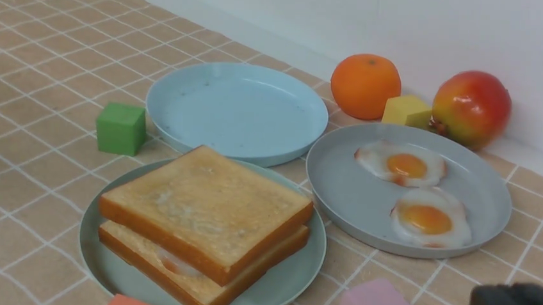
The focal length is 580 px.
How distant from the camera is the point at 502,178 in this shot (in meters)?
0.58

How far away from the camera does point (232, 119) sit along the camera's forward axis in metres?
0.61

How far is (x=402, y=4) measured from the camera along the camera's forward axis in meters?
0.67

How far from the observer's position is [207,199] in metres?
0.43

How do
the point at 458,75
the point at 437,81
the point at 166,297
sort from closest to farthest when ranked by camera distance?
the point at 166,297, the point at 458,75, the point at 437,81

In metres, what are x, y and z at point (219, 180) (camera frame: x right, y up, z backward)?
(-0.041, -0.022, -0.459)

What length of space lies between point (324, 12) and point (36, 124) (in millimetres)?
372

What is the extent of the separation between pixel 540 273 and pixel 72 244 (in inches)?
14.72

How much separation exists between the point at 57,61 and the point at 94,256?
32.7cm

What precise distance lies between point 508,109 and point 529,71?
55 mm

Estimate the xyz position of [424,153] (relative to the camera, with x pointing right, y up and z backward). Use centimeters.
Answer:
(15.4, -0.1, -58.4)

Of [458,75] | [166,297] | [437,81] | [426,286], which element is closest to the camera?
[166,297]

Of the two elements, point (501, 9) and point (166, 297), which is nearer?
point (166, 297)

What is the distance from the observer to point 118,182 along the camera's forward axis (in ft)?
1.57

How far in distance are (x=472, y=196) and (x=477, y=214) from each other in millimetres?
26

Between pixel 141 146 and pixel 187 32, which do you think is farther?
pixel 187 32

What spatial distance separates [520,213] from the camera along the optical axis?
53.5 cm

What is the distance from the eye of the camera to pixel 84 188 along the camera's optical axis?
1.632 feet

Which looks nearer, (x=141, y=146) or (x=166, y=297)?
(x=166, y=297)

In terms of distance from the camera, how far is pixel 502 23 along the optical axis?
610 mm

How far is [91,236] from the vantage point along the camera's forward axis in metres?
0.44

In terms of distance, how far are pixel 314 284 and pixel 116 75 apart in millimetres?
360

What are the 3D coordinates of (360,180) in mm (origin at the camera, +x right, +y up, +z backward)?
(84, -27, -546)
